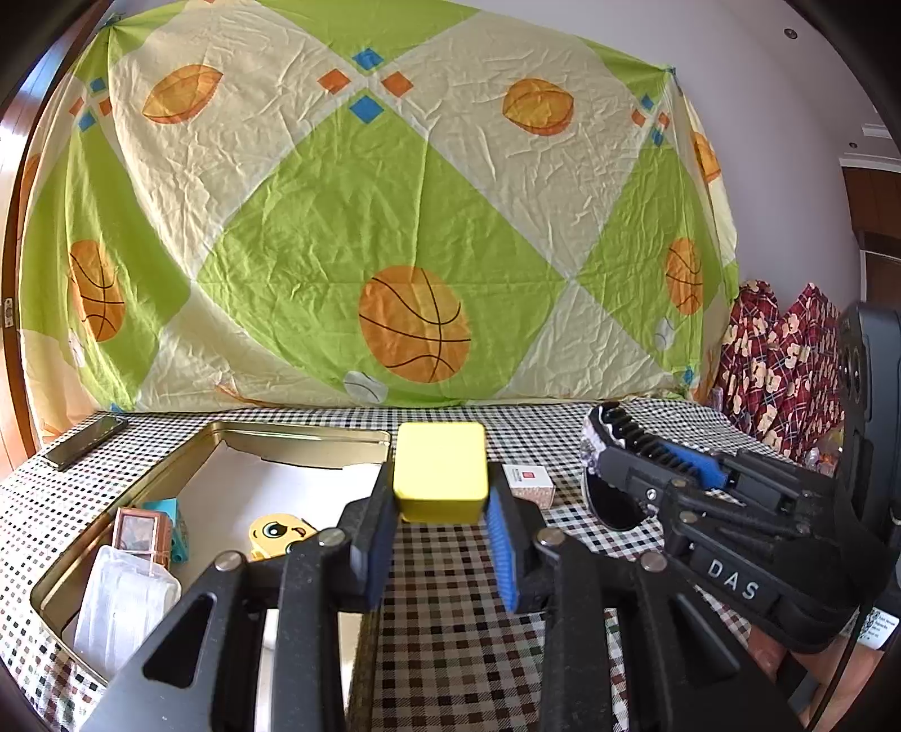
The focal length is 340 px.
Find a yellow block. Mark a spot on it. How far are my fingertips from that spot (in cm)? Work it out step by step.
Where the fingertips would meet: pixel (440, 474), depth ~ 13.1 cm
Yellow block: pixel (439, 458), depth ~ 10.8 cm
Ahead = object depth - fingertip depth = 10.8 - 13.1 = -2.3 cm
Right of the fingertips ~ 0.0 cm
Down from the fingertips ~ -1.1 cm
Distance = sqrt(ahead**2 + right**2 + down**2) = sqrt((-2.3)**2 + 0.0**2 + (-1.1)**2) = 2.5 cm
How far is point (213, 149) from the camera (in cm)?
30.1
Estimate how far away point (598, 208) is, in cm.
46.4
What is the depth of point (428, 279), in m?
0.43
